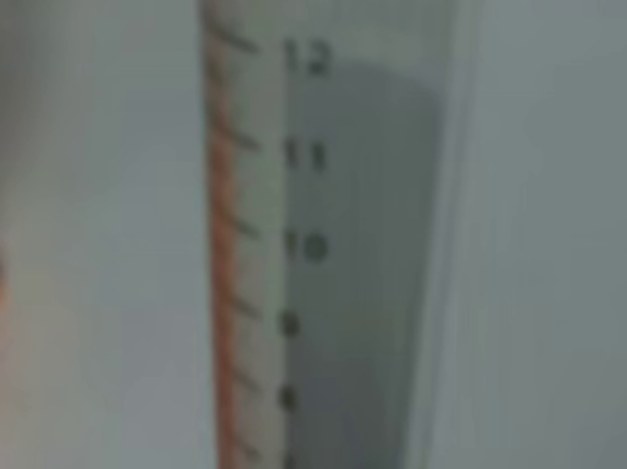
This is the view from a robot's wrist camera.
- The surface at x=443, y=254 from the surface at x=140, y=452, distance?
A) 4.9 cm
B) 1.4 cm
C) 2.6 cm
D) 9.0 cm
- D) 9.0 cm
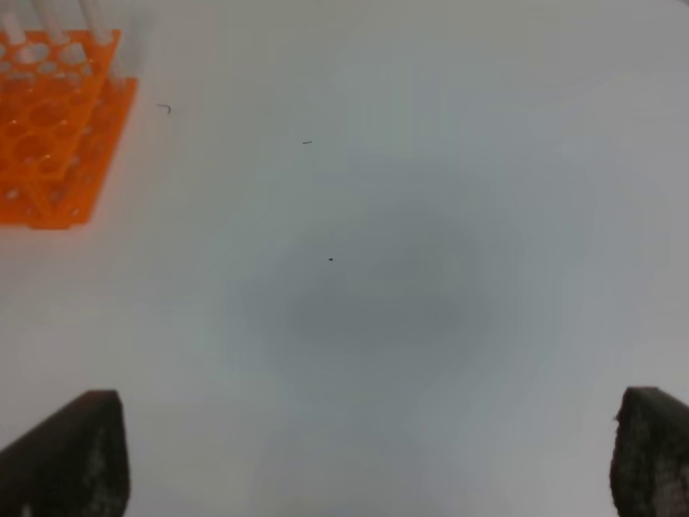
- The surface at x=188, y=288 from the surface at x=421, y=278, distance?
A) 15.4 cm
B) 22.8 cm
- A) 15.4 cm
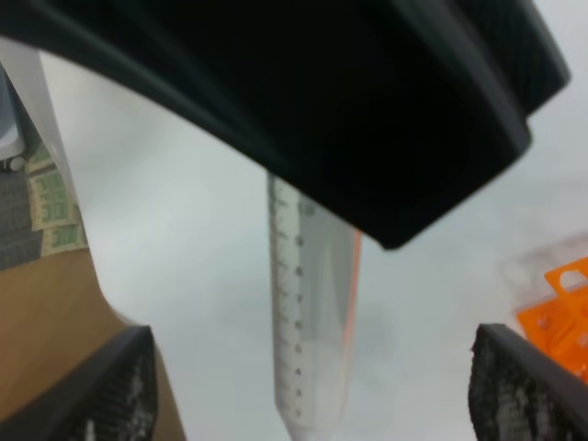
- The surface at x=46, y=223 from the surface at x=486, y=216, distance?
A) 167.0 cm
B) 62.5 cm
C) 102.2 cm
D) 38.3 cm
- C) 102.2 cm
